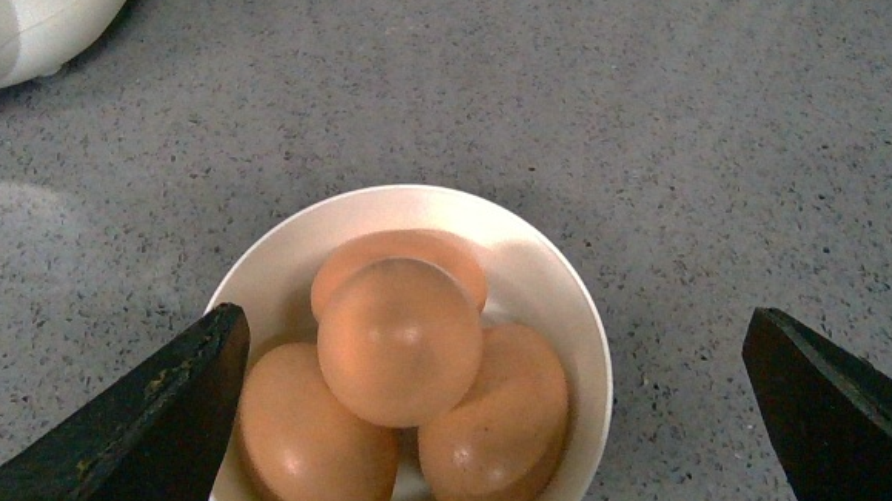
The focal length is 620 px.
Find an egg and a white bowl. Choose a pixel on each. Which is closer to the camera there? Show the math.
Egg: pixel (399, 341), depth ≈ 14.1 cm
White bowl: pixel (536, 290), depth ≈ 19.6 cm
Compare the depths: 14.1 < 19.6
Closer: egg
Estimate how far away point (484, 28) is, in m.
0.33
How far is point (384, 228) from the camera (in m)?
0.20
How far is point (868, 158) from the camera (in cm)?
27.8
